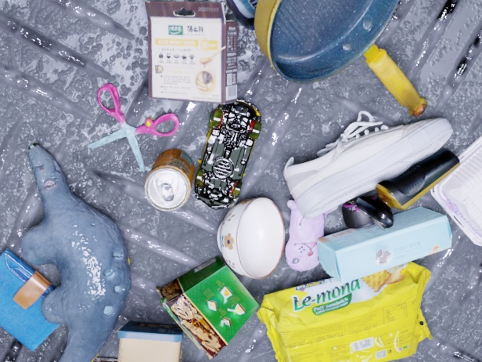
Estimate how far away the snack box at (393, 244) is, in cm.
100.9
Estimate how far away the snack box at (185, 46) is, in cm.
93.2
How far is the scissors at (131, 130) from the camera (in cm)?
99.4
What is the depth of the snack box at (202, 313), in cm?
102.8
